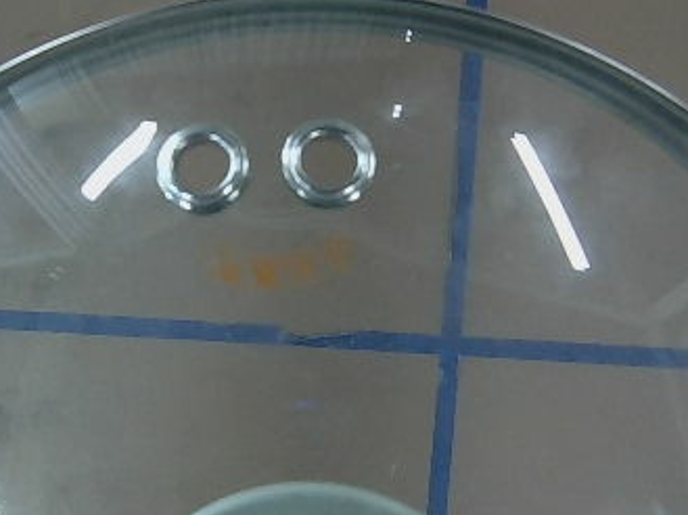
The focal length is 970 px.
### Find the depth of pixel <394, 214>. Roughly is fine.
Roughly 49 centimeters.

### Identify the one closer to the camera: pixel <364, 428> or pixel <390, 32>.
It's pixel <390, 32>.

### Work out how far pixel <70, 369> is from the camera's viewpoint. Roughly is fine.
I'd estimate 46 centimeters.

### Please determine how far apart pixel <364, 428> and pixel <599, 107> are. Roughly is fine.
About 30 centimeters.

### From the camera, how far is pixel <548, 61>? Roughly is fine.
That's 22 centimeters.

